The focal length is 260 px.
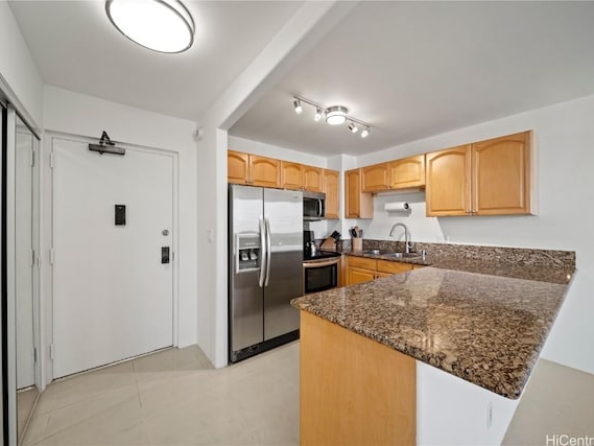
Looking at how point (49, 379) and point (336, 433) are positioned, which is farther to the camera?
point (49, 379)

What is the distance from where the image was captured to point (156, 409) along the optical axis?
5.87 feet

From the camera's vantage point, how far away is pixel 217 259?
2311 mm

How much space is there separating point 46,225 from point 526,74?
3877 mm

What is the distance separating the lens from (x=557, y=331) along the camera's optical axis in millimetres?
2339

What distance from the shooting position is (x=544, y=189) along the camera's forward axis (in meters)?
2.40

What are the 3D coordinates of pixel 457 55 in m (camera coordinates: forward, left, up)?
(1.65, -1.04, 1.08)

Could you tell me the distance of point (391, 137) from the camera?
126 inches

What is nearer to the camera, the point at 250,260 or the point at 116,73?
the point at 116,73

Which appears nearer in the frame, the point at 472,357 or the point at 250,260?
the point at 472,357

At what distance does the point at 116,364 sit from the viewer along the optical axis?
2363 mm

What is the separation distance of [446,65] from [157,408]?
3.11 m

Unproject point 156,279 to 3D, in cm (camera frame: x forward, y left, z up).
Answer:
(258, 141, -57)

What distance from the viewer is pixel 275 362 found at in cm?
240

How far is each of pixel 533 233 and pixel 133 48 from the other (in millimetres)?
3633

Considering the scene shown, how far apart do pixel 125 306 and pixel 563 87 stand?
421 cm

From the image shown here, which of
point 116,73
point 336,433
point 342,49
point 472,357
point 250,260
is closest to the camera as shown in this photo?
point 472,357

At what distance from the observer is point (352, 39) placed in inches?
59.4

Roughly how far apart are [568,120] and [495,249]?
51.0 inches

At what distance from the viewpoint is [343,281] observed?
11.5 feet

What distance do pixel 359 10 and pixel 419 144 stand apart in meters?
2.37

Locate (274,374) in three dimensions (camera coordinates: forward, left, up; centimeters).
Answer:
(221, 20, -131)

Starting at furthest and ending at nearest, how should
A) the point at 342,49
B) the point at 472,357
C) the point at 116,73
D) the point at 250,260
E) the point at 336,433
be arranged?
the point at 250,260
the point at 116,73
the point at 342,49
the point at 336,433
the point at 472,357
